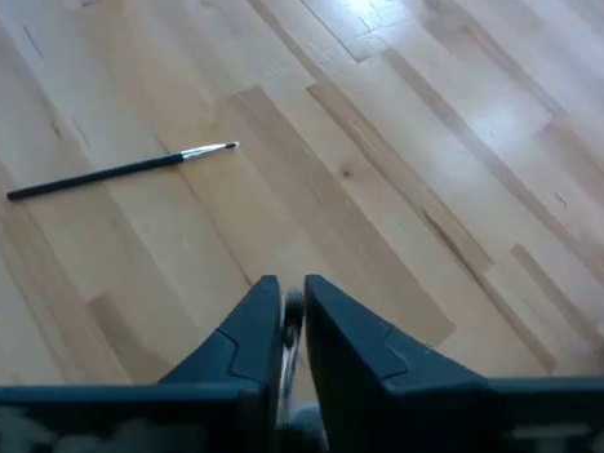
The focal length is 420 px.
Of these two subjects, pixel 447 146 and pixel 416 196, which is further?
pixel 447 146

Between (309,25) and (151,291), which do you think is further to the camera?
(309,25)

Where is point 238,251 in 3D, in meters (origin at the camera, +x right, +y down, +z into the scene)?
(-0.040, 0.015, 0.256)

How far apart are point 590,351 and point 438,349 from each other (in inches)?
4.37

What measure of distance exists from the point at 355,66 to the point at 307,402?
0.256 metres

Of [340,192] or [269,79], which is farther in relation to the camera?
[269,79]

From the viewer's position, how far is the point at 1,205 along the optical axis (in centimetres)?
22.7

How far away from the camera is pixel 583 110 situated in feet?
1.301

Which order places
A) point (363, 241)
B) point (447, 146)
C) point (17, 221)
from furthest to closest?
1. point (447, 146)
2. point (363, 241)
3. point (17, 221)

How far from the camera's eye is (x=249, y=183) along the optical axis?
0.277 metres

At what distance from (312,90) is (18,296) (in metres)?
0.241

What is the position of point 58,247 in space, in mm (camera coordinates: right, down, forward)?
(-139, 12, 227)

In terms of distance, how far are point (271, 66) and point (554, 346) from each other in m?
0.277

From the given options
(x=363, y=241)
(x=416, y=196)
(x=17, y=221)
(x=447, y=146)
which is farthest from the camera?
(x=447, y=146)

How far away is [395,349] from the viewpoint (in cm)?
7.0

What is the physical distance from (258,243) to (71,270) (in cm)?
11.0

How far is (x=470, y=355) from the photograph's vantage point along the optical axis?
27.2 centimetres

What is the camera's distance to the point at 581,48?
0.434 meters

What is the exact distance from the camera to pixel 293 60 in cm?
33.0

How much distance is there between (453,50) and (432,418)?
39.7cm

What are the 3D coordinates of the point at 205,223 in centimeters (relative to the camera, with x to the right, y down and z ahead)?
(-6.0, -0.2, 25.7)

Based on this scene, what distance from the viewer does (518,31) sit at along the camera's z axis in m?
0.420

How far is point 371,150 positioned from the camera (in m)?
0.315
